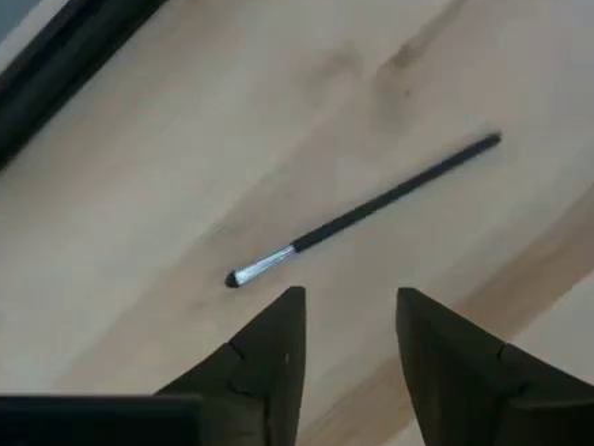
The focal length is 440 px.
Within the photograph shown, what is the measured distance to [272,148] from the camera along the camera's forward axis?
204mm

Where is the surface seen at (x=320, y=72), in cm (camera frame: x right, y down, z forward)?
(1.1, -6.8, 20.1)

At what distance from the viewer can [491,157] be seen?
0.627ft

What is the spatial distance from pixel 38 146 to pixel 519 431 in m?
0.236

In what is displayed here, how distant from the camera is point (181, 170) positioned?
21.0cm

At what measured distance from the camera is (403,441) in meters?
0.197

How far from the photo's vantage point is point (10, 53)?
0.209 meters

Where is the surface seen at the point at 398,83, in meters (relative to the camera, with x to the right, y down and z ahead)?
(0.046, -0.062, 0.196)

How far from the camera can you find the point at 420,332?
8.6cm

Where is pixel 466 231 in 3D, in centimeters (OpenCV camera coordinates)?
(7.6, 0.4, 19.3)

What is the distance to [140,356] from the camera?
21.4 cm

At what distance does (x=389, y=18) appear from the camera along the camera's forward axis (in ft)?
0.646

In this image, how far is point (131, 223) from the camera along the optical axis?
0.214 metres

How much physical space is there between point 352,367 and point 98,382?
4.91 inches

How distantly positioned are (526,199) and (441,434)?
14.3 cm

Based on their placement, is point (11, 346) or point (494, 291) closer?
point (494, 291)

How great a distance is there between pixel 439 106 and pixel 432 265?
0.071 m

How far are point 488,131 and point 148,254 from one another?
16.6 cm

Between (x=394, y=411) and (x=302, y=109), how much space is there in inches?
5.69

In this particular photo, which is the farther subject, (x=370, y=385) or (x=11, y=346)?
(x=11, y=346)

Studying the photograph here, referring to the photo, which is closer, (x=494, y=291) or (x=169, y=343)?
(x=494, y=291)
